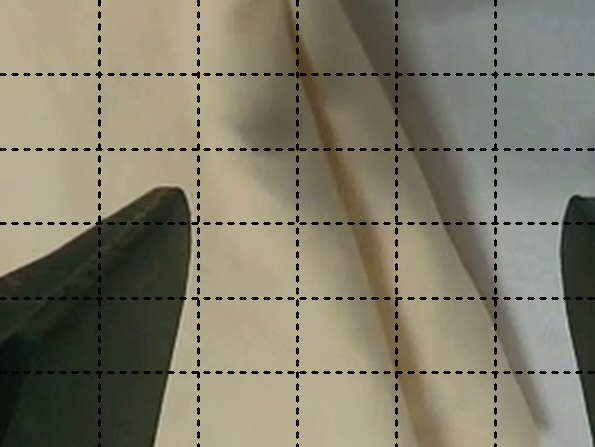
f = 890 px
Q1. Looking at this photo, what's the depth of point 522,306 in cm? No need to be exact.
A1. 19

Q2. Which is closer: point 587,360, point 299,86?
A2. point 587,360

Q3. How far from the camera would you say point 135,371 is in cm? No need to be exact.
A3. 13

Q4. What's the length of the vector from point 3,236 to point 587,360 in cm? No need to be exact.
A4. 15

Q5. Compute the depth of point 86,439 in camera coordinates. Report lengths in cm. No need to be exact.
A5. 11

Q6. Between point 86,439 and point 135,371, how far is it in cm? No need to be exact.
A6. 2

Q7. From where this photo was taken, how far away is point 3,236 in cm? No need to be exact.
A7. 23

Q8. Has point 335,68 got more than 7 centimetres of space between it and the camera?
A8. yes

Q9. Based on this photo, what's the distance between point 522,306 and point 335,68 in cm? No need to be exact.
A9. 7

